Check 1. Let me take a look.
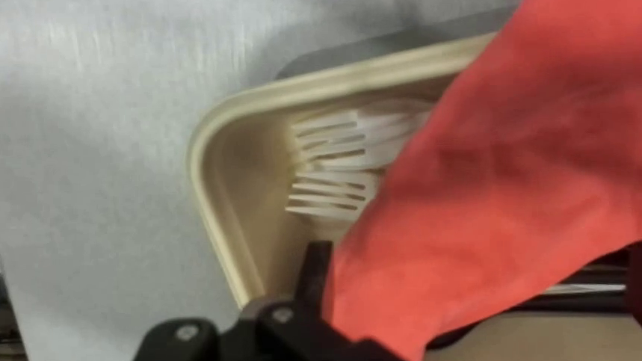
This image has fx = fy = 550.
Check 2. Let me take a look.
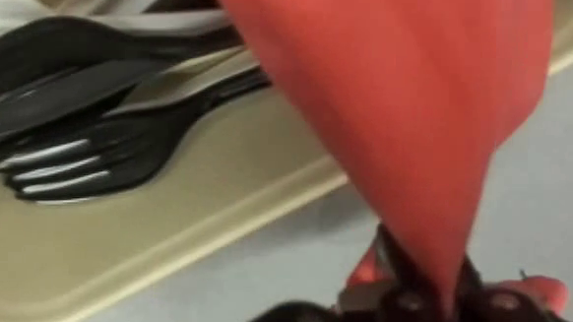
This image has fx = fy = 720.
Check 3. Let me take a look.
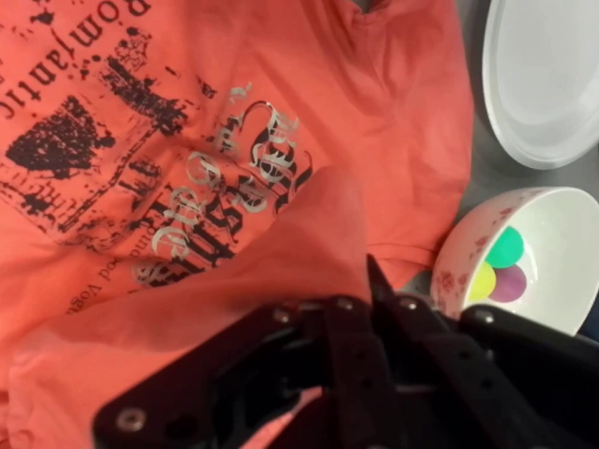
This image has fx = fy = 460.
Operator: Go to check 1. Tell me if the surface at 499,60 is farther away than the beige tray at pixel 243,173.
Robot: No.
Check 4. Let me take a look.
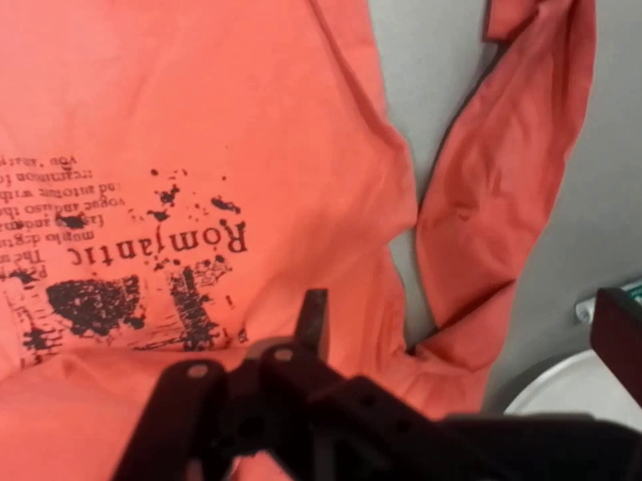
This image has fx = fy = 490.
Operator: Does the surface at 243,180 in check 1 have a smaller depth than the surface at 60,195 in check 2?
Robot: Yes.
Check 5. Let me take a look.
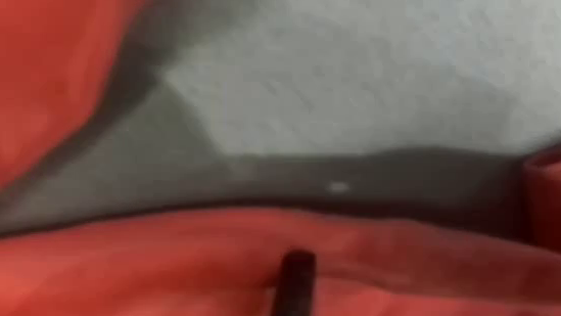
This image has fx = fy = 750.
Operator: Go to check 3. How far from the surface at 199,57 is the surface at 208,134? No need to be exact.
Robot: 47mm.
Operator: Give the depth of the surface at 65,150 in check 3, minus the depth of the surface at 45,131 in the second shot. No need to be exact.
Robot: 38mm.
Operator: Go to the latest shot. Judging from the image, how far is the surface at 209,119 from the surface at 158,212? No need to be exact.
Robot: 25mm.
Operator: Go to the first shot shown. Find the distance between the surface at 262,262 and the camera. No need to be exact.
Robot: 195mm.
